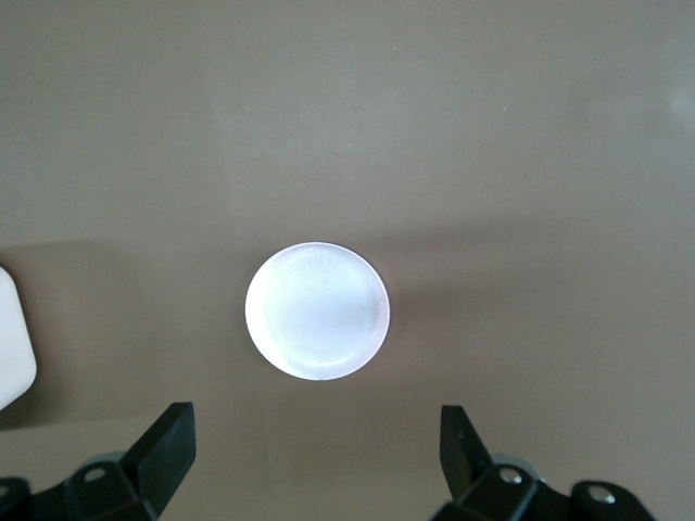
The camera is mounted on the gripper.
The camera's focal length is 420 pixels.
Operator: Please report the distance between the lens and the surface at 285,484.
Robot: 60.9 centimetres
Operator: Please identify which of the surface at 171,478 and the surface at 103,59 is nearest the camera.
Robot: the surface at 171,478
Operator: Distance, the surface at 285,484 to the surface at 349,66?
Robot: 57.6 centimetres
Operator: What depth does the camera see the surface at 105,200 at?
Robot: 53.5 centimetres
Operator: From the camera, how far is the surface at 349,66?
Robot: 49.8 centimetres
